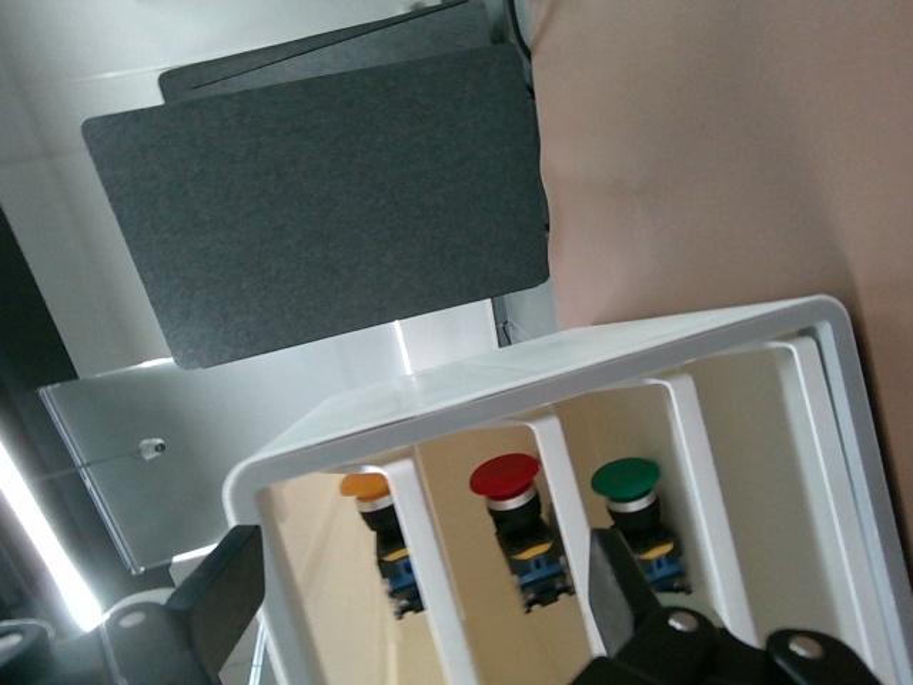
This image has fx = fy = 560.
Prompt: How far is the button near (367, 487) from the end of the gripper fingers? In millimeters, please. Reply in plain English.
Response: From the fingertips, the distance to the button near (367, 487) comes to 121 mm.

